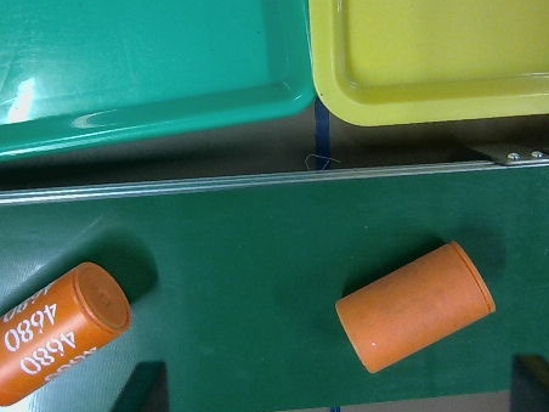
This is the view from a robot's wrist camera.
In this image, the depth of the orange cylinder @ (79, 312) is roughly twelve inches.
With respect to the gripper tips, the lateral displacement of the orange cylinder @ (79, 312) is five inches left.
